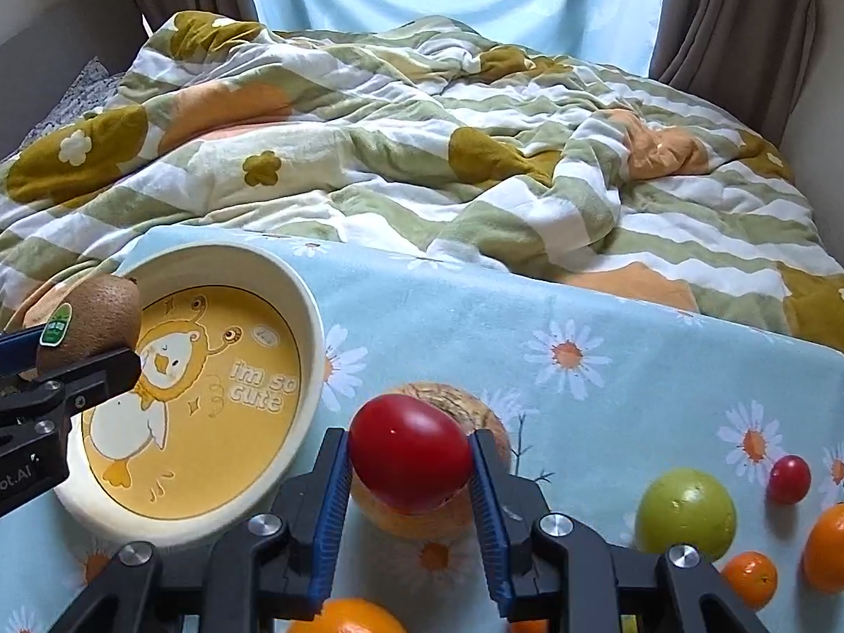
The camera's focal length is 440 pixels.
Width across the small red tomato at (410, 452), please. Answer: Best guess: 2.9cm.
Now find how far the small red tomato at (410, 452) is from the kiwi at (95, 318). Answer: It's about 14.1cm.
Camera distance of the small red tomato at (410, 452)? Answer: Approximately 10.4cm.
